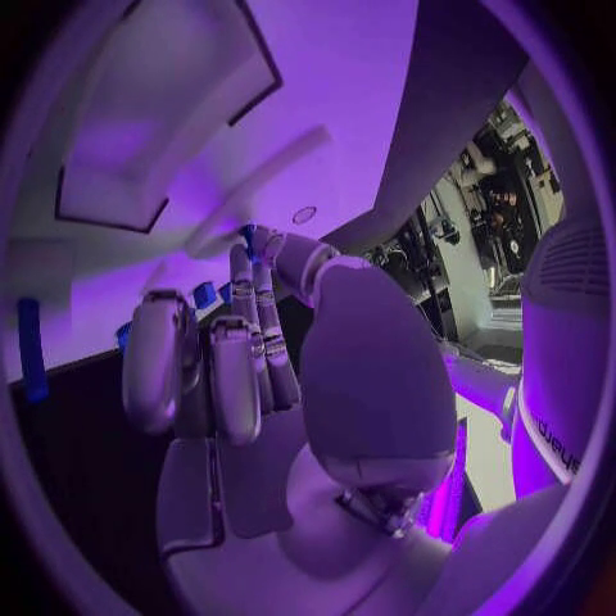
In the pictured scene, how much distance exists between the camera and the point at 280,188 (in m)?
0.097

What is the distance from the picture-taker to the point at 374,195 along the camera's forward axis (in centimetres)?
18.2

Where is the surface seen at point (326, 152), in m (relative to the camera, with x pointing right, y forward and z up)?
(0.014, 0.088, 0.075)

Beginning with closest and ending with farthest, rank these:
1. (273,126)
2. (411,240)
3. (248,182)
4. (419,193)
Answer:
1. (273,126)
2. (248,182)
3. (419,193)
4. (411,240)

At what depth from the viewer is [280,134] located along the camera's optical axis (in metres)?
0.065

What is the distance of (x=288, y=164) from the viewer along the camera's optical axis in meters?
0.084

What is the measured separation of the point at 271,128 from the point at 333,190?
3.32 inches

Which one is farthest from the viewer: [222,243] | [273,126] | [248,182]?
[222,243]

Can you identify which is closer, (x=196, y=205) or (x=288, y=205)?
(x=196, y=205)

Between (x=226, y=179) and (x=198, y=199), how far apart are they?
0.059 feet

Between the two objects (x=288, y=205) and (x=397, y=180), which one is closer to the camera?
(x=288, y=205)

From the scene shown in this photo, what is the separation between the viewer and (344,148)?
3.58 inches

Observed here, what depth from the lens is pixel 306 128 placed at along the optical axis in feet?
0.224

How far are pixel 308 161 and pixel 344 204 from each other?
0.299 feet

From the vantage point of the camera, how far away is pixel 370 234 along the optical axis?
0.371m

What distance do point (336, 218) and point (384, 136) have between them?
0.347 feet

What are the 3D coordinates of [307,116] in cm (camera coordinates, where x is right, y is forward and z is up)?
(0.2, 6.2, 7.2)

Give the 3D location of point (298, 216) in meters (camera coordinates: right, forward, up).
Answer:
(-0.004, 0.140, 0.063)

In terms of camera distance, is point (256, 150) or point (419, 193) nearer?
point (256, 150)

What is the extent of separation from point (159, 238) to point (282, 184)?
0.080 meters

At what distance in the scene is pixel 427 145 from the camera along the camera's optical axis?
0.114 meters

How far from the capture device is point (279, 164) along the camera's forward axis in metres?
0.081

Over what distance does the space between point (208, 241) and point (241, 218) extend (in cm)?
2.8
